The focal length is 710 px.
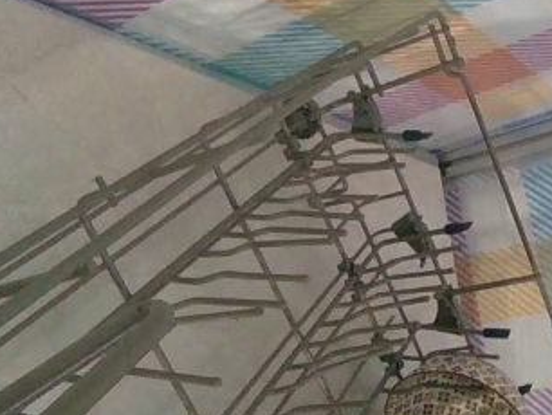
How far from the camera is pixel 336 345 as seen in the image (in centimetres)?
57.6

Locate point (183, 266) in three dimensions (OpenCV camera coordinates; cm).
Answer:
(-5.7, 3.7, 46.5)

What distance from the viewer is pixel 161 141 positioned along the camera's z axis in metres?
0.490

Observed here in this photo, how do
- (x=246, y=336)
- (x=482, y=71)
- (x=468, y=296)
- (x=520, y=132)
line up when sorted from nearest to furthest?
(x=246, y=336), (x=482, y=71), (x=520, y=132), (x=468, y=296)

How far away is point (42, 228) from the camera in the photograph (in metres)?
0.396

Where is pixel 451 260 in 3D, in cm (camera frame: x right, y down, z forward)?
(21.1, 6.4, 82.9)

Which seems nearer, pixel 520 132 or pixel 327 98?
pixel 327 98

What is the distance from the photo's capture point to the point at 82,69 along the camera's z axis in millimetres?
453

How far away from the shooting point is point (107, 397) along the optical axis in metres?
0.408

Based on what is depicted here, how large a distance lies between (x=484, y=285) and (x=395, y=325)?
0.282 m

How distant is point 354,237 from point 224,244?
0.572 ft

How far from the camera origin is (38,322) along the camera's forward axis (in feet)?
1.278

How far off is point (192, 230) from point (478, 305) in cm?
50.3

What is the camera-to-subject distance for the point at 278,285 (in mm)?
546

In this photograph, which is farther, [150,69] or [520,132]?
[520,132]

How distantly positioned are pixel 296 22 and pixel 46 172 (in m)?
0.212

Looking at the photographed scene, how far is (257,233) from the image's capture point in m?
0.503
